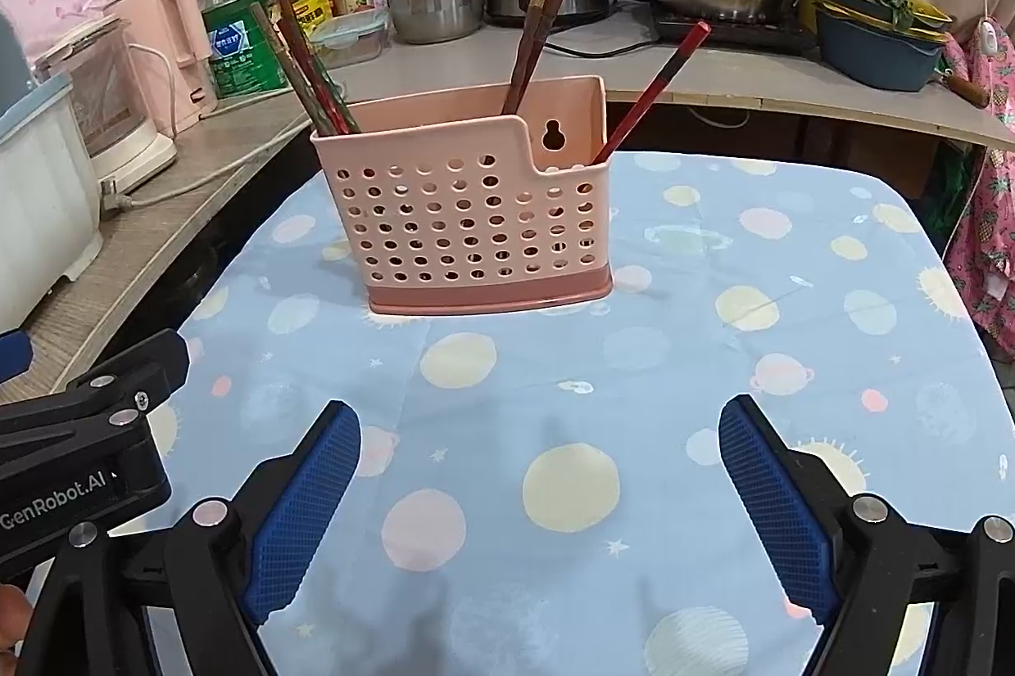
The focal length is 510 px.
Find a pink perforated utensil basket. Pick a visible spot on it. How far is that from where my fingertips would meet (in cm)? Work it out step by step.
Where the fingertips would meet: pixel (545, 412), depth ~ 12.9 cm
Pink perforated utensil basket: pixel (467, 208), depth ~ 31.4 cm
Ahead = object depth - fingertip depth = 31.4 - 12.9 = 18.5 cm
Right of the fingertips ~ -4.8 cm
Down from the fingertips ~ -7.7 cm
Straight-line distance = sqrt(ahead**2 + right**2 + down**2) = sqrt(18.5**2 + (-4.8)**2 + (-7.7)**2) = 20.6 cm
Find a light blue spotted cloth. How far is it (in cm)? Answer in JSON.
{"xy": [540, 577], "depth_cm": 21.9}
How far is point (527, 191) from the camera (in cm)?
30.8
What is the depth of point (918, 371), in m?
0.277
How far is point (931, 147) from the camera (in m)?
0.649
